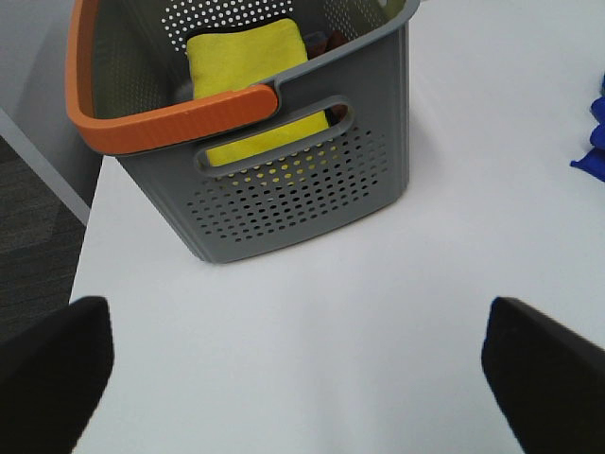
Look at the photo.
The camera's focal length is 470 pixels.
Query: I'd like the distance from the camera to point (573, 320).
Result: Estimated at 332 mm.
Query: camera to point (455, 75) distance pls
Result: I'd say 520 mm.
Query: Point (292, 64): more than 1000 mm from the lens or not? True or false?
Result: false
Query: Next, the distance between point (292, 64) and point (481, 43).
Result: That's roughly 222 mm.
Query: distance from camera to point (309, 85)?
Result: Close to 292 mm.
Query: I need to know if point (244, 190) is closer than 870 mm to the camera. True or false?
Result: true
Query: what depth is point (481, 43) at
Result: Depth: 541 mm.
